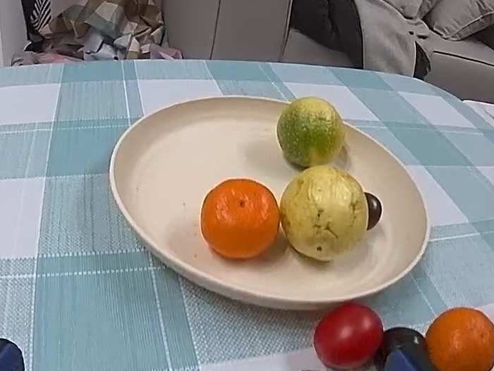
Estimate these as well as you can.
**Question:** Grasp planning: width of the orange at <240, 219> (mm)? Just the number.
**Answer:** 40

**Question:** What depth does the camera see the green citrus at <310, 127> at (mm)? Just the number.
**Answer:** 275

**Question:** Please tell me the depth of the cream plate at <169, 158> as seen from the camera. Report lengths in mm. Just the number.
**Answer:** 291

